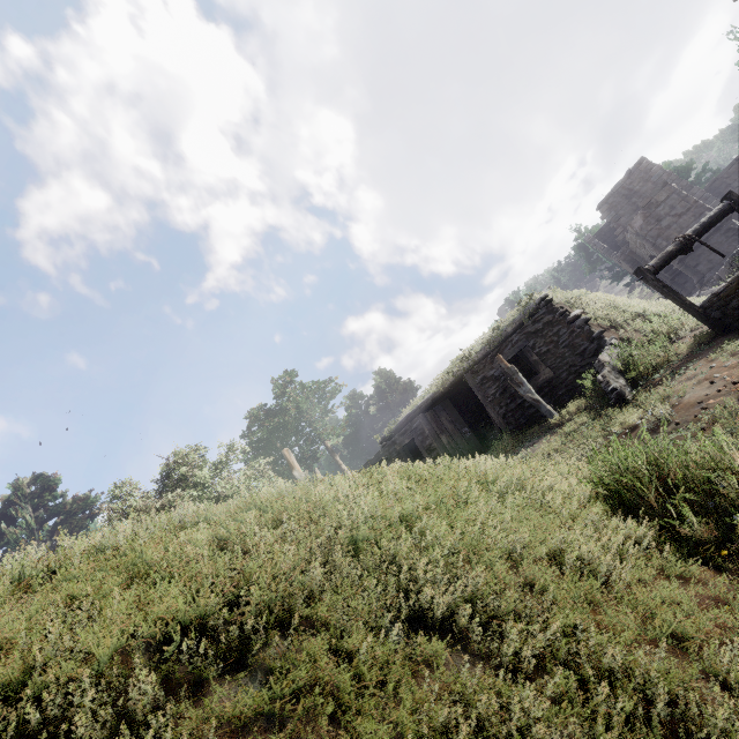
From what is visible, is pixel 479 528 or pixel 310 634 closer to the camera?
pixel 310 634

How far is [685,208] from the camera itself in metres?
20.4

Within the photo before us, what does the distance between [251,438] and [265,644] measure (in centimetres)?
3102

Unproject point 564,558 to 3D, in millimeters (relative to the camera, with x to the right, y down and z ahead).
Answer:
(1406, 1364, 2670)

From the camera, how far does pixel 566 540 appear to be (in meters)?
2.90

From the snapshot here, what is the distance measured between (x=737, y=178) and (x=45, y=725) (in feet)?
124

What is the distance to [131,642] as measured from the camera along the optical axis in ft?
5.25

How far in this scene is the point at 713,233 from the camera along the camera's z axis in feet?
64.7

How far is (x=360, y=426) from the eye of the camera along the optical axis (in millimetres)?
52750

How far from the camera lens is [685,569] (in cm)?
268

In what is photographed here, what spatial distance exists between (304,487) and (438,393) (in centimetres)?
997

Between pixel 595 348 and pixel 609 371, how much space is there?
2.42m

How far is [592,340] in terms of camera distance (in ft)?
31.5

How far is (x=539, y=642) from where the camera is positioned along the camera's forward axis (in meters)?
1.95

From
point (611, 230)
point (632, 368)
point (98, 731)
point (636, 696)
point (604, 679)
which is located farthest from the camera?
point (611, 230)

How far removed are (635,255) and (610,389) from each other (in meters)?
26.2

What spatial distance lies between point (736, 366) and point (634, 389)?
198 centimetres

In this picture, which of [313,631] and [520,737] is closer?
[520,737]

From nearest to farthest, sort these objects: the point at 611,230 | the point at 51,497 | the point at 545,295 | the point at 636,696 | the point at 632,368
the point at 636,696
the point at 632,368
the point at 545,295
the point at 51,497
the point at 611,230

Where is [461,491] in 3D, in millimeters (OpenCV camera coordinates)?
(813, 1079, 3273)

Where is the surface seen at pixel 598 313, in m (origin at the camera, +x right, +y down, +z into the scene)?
(6.38, -1.56, 10.29)

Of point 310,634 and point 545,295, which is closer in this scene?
point 310,634

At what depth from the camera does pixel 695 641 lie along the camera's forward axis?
6.47ft
